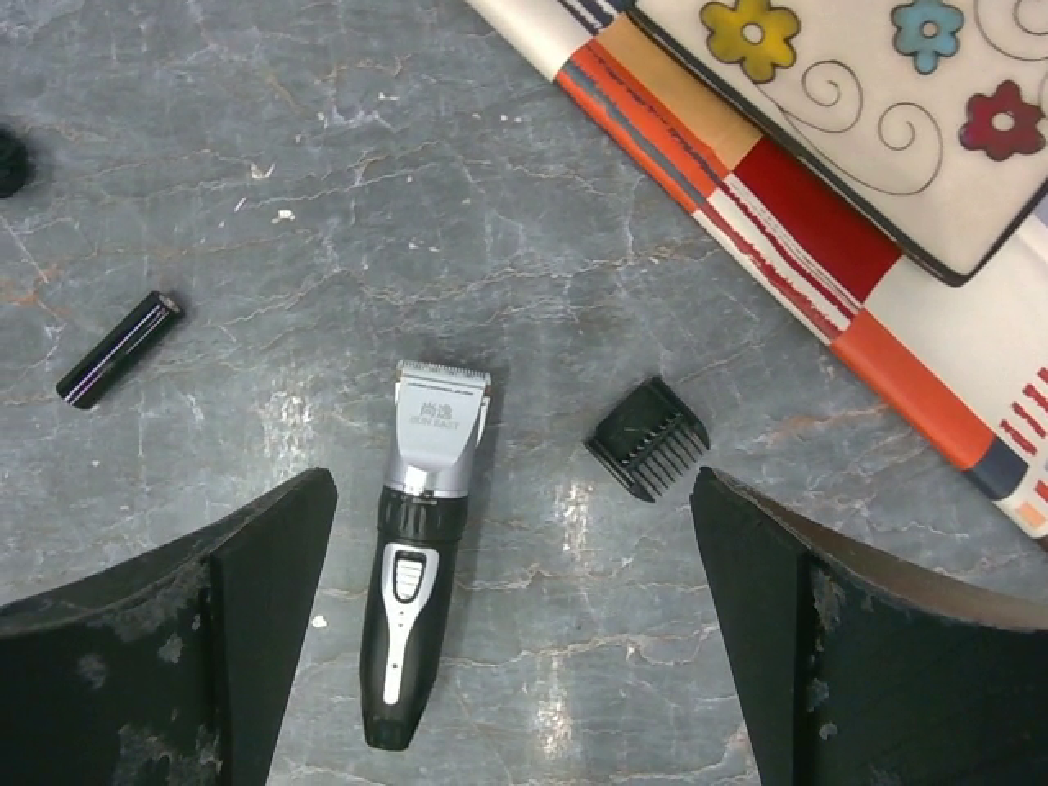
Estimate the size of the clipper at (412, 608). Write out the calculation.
Real size ≈ 17.7 cm
Edges: (393, 749), (445, 367)
Size in pixels = √((445 - 393)² + (749 - 367)²) = 386 px
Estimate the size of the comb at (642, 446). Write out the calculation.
Real size ≈ 4.8 cm
Edges: (614, 474), (685, 406)
Size in pixels = √((685 - 614)² + (474 - 406)²) = 98 px
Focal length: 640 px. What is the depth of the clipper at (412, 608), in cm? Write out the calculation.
Distance = focal length · real size / size in pixels = 640 · 17.7 / 386 = 29.3 cm
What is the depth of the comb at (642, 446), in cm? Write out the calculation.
Distance = focal length · real size / size in pixels = 640 · 4.8 / 98 = 31.3 cm
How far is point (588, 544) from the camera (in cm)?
32.2
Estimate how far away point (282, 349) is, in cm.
31.7
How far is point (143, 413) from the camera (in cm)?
31.6
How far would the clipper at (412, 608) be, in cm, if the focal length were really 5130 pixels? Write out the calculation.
Distance = focal length · real size / size in pixels = 5130 · 17.7 / 386 = 235.2 cm
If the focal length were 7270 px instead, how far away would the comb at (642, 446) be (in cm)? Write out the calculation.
Distance = focal length · real size / size in pixels = 7270 · 4.8 / 98 = 356.1 cm
